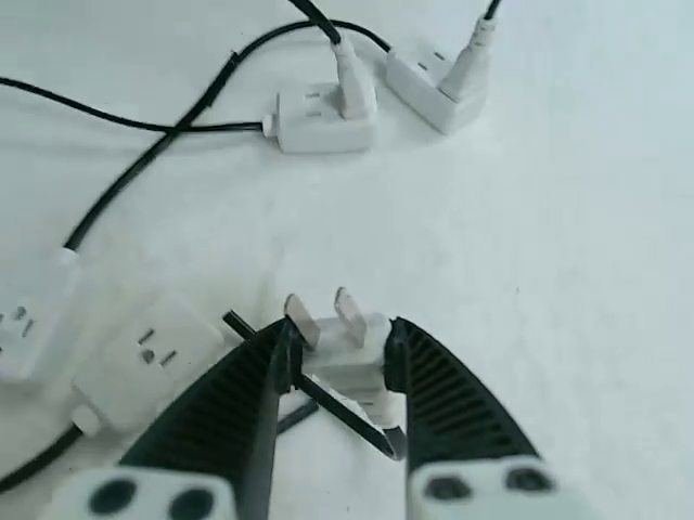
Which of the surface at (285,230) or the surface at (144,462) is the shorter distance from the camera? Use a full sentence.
Between the surface at (144,462) and the surface at (285,230), the nearer to the camera turns out to be the surface at (144,462).

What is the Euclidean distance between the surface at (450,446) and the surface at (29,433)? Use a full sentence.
The straight-line distance between the surface at (450,446) and the surface at (29,433) is 0.176 m.

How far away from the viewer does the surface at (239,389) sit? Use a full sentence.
Seen from the camera, the surface at (239,389) lies at a depth of 0.100 m.

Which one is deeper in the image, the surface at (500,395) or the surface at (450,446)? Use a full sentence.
Of the surface at (450,446) and the surface at (500,395), the camera is farther from the surface at (500,395).

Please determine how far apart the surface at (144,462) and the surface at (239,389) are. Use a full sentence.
The Euclidean distance from the surface at (144,462) to the surface at (239,389) measures 0.024 m.

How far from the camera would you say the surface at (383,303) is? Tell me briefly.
The depth of the surface at (383,303) is 0.214 m.

